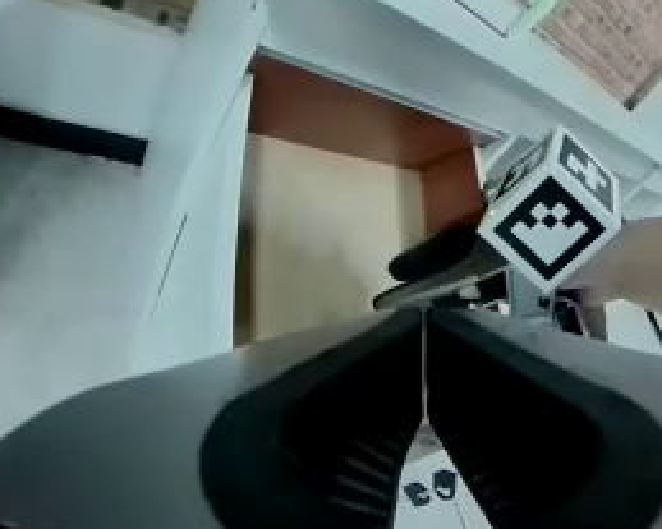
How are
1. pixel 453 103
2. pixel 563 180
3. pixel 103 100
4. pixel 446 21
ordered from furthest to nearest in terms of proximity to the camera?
pixel 103 100
pixel 453 103
pixel 446 21
pixel 563 180

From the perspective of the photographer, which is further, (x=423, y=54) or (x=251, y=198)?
(x=251, y=198)

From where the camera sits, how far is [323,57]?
0.265 meters

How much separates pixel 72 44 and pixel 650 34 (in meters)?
1.917

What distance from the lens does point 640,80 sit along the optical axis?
1.245 meters

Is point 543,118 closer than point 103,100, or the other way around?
point 543,118

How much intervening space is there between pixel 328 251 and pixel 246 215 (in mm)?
96

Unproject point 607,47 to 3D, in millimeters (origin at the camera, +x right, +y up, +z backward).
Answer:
(1018, 744, -1024)

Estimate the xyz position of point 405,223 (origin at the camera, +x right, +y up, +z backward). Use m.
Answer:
(0.093, 0.050, -0.490)

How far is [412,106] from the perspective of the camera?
336 millimetres

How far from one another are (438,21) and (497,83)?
14.0 centimetres

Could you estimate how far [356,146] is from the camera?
1.405ft

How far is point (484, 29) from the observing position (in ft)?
0.834

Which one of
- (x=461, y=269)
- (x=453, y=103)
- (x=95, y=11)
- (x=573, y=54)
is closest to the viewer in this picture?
(x=461, y=269)

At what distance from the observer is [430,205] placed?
1.643ft

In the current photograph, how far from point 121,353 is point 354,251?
2.329ft

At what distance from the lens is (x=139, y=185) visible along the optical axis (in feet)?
3.125

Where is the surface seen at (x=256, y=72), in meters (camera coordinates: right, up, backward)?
(-0.065, 0.147, -0.284)

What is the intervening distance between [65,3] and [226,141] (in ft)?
2.240

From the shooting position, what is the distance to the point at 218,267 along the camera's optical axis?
27.0 centimetres

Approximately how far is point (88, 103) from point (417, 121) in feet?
2.599

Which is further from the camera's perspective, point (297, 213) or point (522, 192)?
point (297, 213)

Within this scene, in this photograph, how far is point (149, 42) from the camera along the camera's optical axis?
0.695m
